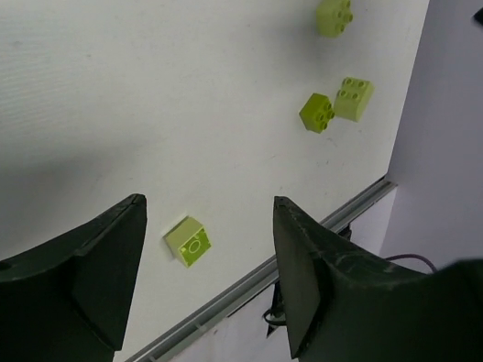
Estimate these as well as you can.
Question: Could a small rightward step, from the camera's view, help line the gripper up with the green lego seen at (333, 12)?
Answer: yes

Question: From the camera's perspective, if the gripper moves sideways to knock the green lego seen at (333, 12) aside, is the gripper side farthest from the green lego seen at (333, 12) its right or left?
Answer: left

